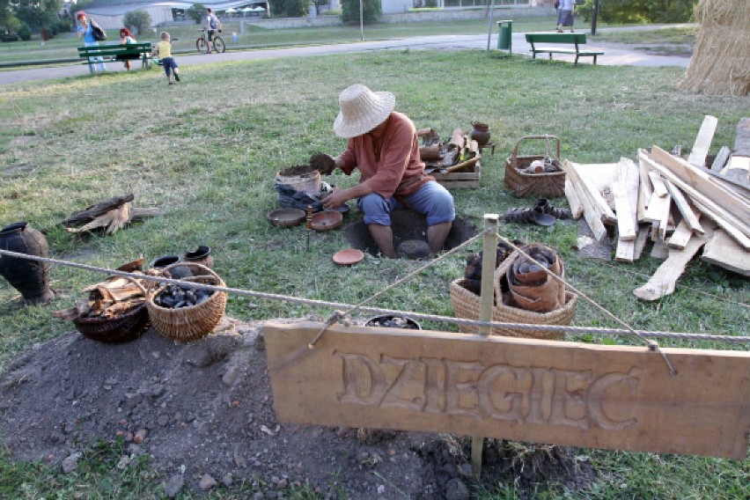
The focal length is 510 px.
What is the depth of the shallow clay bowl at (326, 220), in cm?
494.5
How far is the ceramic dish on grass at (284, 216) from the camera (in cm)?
503.9
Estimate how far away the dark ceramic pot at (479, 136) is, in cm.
650.8
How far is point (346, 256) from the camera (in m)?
4.27
